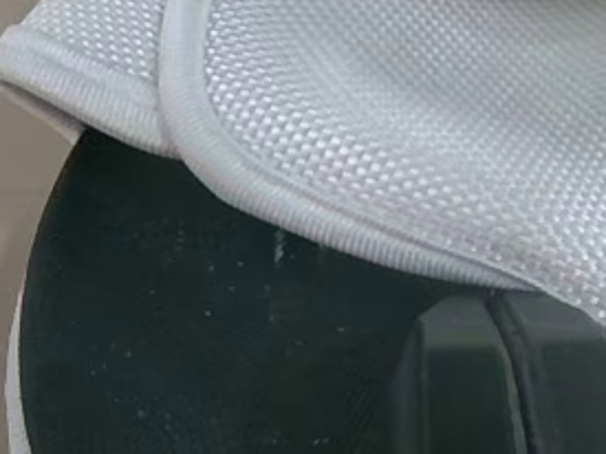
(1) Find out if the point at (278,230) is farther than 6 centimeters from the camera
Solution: Yes
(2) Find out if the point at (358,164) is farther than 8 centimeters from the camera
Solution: Yes
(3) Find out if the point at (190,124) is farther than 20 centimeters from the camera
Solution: No
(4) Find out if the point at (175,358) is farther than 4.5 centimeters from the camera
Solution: Yes
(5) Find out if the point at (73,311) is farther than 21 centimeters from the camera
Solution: No
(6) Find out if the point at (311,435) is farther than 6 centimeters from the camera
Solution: Yes
